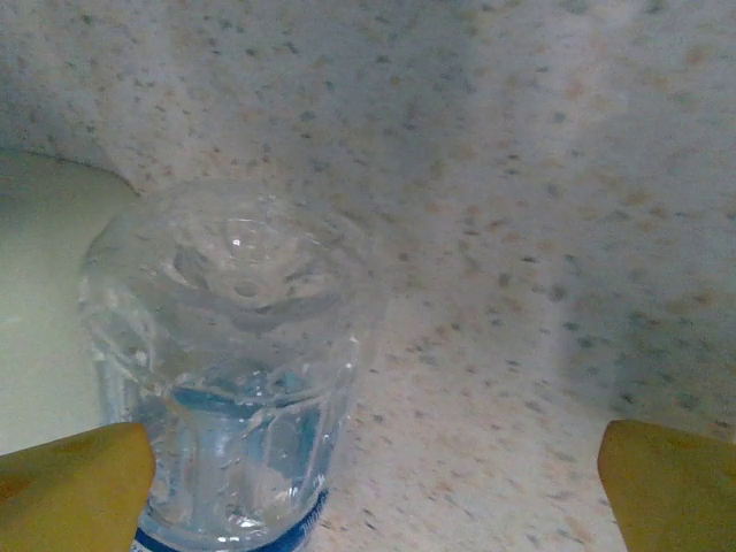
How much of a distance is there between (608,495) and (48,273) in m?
0.158

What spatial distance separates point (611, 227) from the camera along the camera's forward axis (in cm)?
8.5

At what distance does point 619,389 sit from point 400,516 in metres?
0.089

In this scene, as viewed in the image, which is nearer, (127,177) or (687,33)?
(687,33)

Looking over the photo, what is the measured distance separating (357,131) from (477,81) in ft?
0.101

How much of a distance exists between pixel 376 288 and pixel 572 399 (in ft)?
0.177

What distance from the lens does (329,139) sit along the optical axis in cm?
11.2

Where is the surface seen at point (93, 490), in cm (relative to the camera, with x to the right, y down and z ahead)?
(-4.6, 3.5, 7.4)

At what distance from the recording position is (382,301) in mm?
121

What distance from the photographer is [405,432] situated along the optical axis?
5.29 inches

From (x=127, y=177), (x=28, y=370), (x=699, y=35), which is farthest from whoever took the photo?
(x=127, y=177)

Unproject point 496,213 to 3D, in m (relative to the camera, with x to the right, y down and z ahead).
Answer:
(0.027, -0.014, 0.096)

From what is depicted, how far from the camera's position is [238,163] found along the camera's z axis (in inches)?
5.15

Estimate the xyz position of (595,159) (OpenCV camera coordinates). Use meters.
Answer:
(0.042, -0.022, 0.083)

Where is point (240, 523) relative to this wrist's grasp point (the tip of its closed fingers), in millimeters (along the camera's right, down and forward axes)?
(-34, 27, 20)

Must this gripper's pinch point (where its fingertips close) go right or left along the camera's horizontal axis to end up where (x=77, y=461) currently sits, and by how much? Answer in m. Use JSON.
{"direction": "left", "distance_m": 0.049}

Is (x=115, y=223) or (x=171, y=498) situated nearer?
(x=171, y=498)

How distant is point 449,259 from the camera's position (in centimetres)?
10.6

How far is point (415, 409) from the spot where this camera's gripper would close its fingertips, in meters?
0.038

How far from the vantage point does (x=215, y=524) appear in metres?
0.110

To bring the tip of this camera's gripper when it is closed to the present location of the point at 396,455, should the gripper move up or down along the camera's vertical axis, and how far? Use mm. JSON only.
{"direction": "down", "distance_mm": 20}

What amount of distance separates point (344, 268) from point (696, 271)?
77mm

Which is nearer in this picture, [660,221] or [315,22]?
[660,221]

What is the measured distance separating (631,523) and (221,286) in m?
0.108

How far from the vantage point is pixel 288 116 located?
11.6 cm

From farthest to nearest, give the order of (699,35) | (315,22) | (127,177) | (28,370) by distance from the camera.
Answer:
(127,177)
(28,370)
(315,22)
(699,35)

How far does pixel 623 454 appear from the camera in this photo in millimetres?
86
